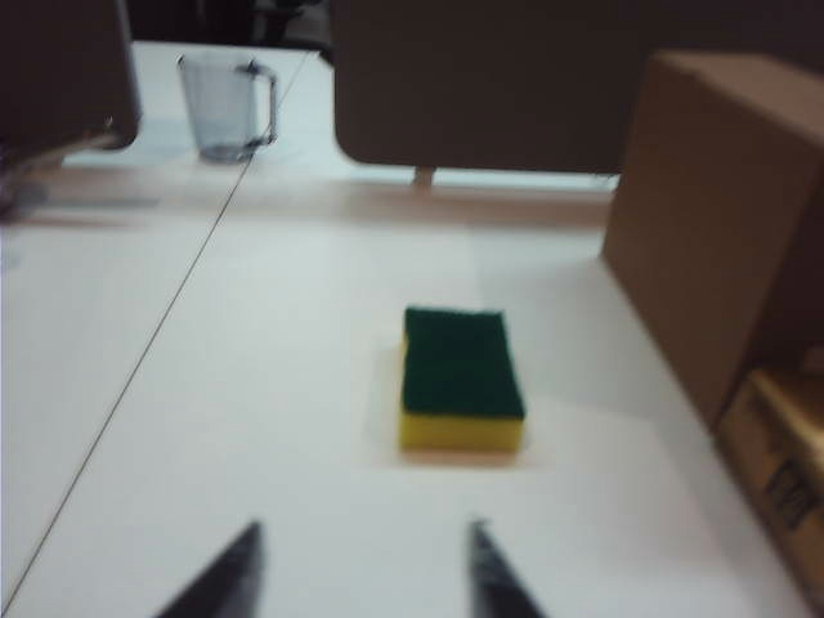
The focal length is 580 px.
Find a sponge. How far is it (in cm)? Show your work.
Location: (461, 402)
Edges: (403, 377), (515, 381)
Apparent size = sqrt((515 - 403)^2 + (381 - 377)^2) = 112 px
Real size ≈ 6.6 cm
Depth = focal length * real size / apparent size = 580 * 6.6 / 112 = 34.2 cm
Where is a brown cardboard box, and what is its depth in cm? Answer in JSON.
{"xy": [713, 245], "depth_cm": 36.1}
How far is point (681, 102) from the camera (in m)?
0.41
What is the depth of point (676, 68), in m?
0.42
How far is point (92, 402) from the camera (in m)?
0.35
